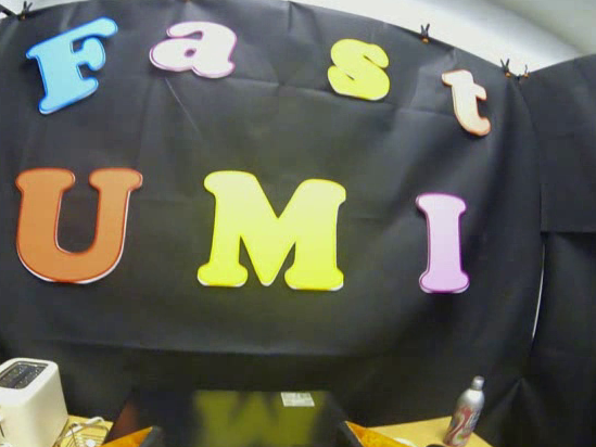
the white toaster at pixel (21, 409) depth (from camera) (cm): 31.1
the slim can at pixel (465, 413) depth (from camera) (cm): 51.7
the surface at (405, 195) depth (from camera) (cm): 86.5
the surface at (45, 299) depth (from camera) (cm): 57.6
